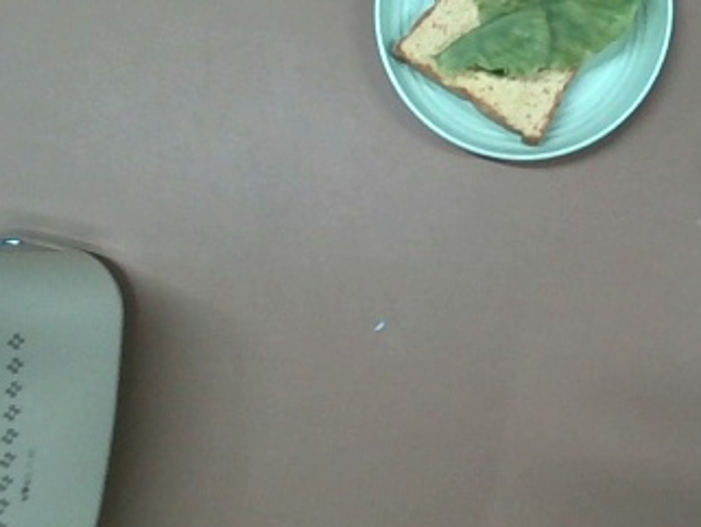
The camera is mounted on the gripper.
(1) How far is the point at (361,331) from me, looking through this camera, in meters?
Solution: Approximately 0.602 m.
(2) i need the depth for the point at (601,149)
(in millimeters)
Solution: It's 569 mm away.
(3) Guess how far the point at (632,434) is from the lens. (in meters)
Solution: It's about 0.566 m away.
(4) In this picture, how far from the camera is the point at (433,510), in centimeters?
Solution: Maybe 59.2 cm.
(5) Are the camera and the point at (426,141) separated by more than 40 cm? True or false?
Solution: true
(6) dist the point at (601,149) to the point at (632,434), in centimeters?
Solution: approx 19.9 cm
